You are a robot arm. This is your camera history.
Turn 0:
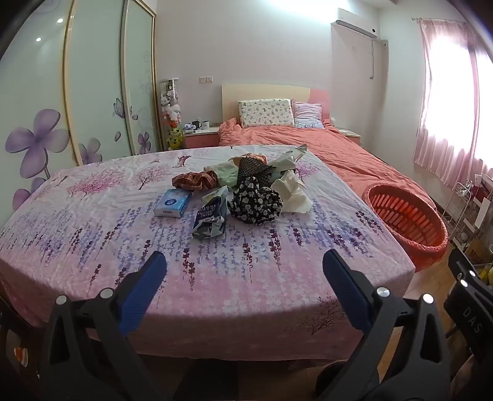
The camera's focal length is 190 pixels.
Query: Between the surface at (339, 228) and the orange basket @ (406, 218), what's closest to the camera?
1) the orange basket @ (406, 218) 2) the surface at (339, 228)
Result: 2)
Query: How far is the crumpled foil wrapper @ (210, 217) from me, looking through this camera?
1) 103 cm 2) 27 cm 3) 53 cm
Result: 2)
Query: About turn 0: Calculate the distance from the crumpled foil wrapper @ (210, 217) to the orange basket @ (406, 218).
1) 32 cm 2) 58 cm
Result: 2)
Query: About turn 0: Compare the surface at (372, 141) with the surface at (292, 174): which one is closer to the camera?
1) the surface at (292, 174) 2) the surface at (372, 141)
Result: 1)
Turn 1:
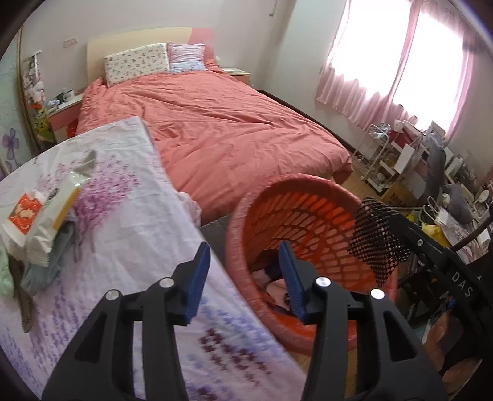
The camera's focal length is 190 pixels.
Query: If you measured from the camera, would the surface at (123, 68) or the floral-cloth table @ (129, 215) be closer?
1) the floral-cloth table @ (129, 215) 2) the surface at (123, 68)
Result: 1)
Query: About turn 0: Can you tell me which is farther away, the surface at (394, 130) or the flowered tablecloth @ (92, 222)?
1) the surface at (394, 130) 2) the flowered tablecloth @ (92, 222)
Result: 1)
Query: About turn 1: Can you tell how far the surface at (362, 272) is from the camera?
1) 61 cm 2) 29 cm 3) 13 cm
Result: 2)
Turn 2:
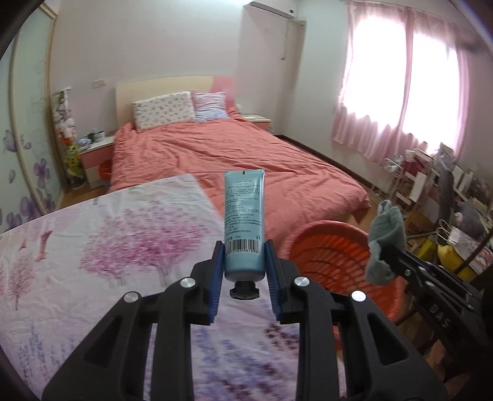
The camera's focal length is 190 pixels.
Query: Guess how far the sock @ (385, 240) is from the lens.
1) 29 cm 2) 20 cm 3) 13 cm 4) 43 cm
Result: 3)
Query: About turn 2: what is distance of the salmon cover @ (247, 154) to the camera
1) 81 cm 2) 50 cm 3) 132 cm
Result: 3)
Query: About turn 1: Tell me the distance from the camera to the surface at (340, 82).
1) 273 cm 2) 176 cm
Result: 2)
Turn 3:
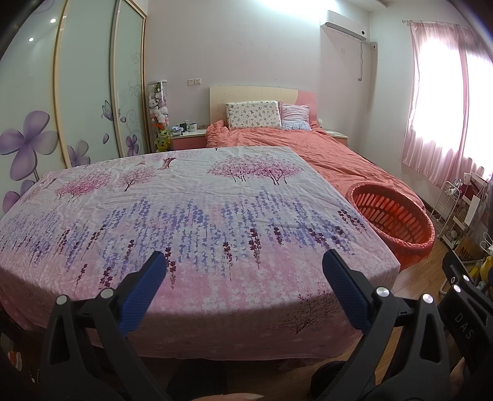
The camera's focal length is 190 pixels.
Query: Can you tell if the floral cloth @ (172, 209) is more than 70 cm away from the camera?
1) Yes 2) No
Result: 2)
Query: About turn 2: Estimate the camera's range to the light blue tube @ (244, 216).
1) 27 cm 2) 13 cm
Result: 2)
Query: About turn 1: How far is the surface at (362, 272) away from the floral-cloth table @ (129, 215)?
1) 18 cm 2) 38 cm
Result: 2)
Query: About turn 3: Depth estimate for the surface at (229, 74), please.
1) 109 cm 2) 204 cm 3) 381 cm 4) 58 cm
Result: 2)
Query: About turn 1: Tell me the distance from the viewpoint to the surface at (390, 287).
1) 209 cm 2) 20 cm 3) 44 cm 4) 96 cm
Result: 2)
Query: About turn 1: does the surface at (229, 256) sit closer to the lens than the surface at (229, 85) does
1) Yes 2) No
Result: 1)
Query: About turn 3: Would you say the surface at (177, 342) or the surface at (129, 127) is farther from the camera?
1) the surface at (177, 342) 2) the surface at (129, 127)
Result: 2)
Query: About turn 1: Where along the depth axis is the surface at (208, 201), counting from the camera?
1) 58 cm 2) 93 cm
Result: 1)
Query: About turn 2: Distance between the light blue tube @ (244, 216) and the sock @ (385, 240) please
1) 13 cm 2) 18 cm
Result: 1)
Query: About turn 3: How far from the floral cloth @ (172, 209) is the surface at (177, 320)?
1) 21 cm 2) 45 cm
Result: 1)
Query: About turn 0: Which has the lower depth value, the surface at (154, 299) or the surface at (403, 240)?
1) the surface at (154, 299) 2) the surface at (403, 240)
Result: 1)
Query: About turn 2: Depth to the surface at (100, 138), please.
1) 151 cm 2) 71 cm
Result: 1)
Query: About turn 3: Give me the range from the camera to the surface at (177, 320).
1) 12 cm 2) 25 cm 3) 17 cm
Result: 3)
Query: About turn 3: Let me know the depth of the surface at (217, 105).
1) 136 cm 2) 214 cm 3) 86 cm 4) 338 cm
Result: 2)
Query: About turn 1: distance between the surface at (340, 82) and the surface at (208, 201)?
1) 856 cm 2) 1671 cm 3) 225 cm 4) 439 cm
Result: 3)
